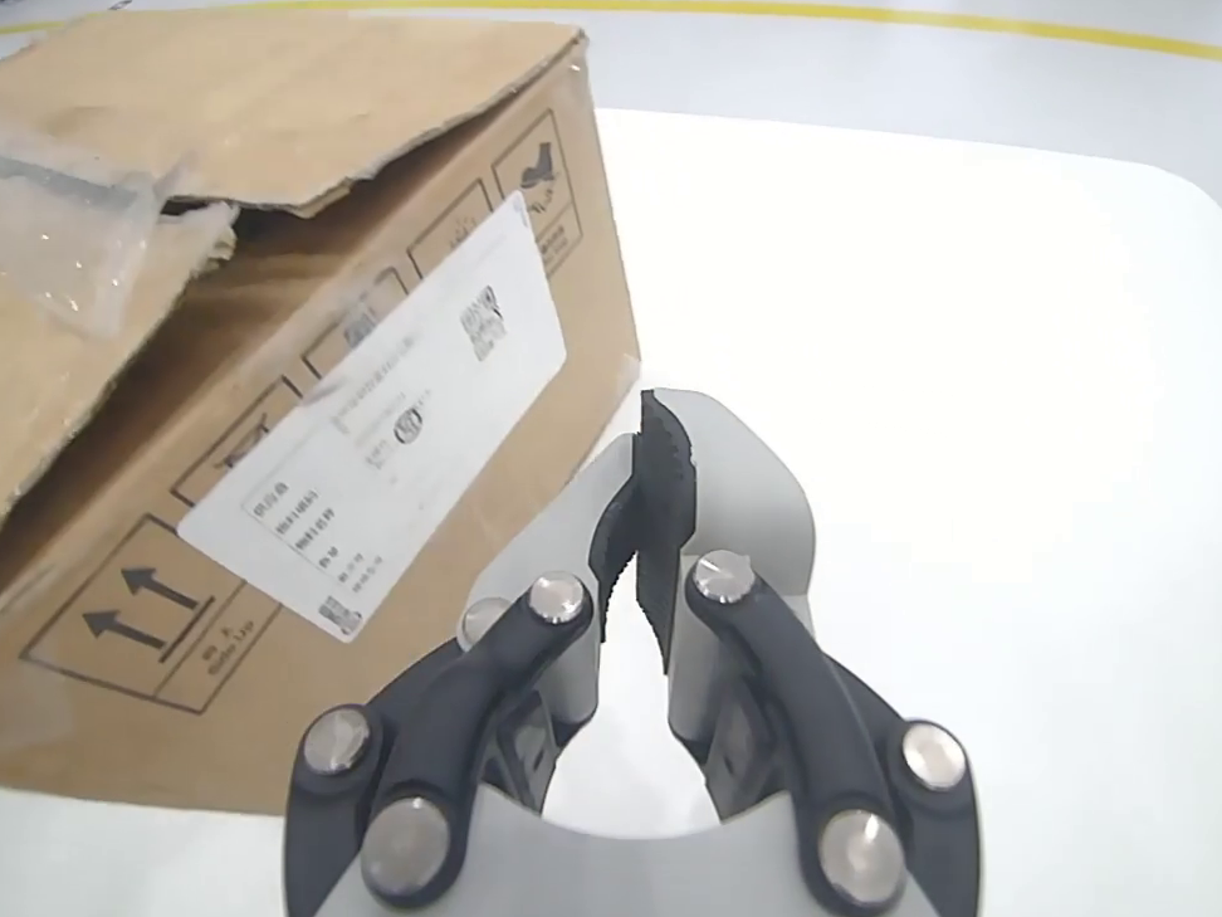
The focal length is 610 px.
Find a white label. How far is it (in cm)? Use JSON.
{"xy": [374, 424], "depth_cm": 16.5}
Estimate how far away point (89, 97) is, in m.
0.207
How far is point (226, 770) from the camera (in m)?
0.157
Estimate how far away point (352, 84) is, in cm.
18.0
